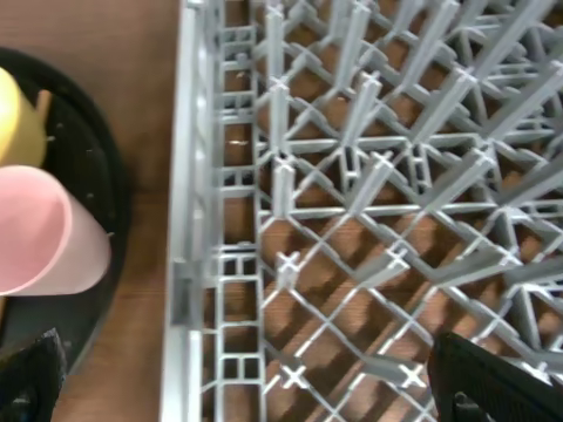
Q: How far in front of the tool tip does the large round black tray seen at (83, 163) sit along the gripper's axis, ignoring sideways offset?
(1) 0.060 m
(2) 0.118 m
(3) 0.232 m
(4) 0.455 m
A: 3
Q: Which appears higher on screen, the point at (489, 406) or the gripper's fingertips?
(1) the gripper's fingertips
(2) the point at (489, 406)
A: 1
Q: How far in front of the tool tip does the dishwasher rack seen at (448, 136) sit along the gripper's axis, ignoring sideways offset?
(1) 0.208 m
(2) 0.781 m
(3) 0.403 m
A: 1
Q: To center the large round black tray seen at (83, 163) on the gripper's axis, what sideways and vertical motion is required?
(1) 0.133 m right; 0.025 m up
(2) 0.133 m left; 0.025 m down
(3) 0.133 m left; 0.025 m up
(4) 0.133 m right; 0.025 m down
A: 2
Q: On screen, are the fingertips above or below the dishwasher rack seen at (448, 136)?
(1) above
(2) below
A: 2
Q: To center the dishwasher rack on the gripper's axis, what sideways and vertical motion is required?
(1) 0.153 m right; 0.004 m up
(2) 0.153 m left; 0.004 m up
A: 1
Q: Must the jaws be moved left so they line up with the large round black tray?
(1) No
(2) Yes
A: 2
